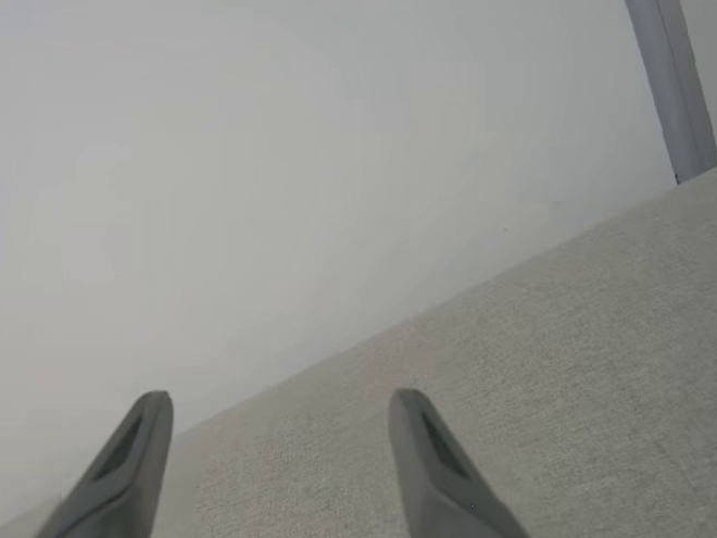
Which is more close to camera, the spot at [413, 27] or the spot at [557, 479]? Out of the spot at [413, 27] and the spot at [557, 479], closest to the camera is the spot at [557, 479].
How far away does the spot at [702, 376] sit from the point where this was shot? The estimated depth of the spot at [702, 376] from the camera is 10.1 in.
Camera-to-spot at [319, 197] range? As far as I can tell, the spot at [319, 197] is 20.5 in from the camera.
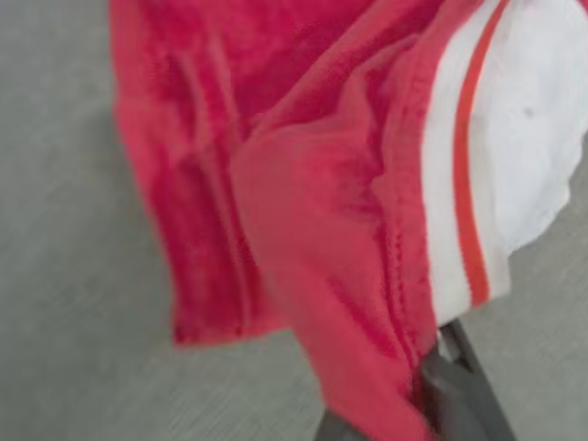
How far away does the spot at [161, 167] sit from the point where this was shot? The estimated depth of the spot at [161, 167] from the camera is 8.2 in.
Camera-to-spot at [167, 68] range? As far as I can tell, the spot at [167, 68] is 8.7 in from the camera.
